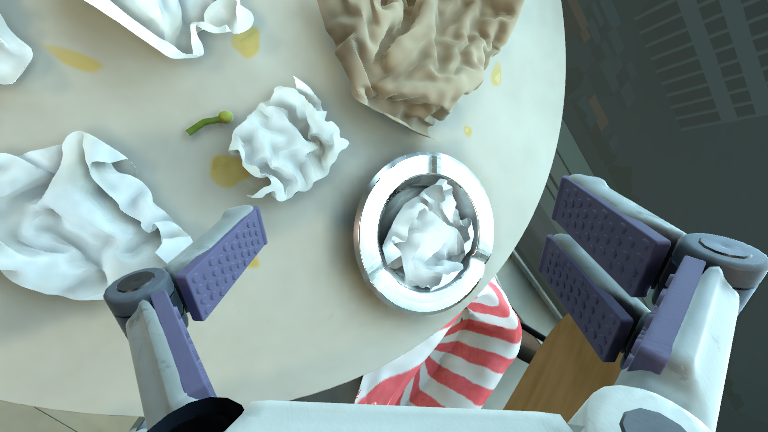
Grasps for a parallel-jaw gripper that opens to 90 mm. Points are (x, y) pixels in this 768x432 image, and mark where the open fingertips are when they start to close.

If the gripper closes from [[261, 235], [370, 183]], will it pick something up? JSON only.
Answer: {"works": false, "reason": "misses"}

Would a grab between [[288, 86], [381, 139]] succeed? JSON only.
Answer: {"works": false, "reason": "slips"}

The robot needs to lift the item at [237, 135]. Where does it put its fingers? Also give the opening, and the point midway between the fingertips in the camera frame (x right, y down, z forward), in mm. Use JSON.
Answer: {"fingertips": [[224, 112], [341, 177]], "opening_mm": 86, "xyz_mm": [-67, -48, 211]}

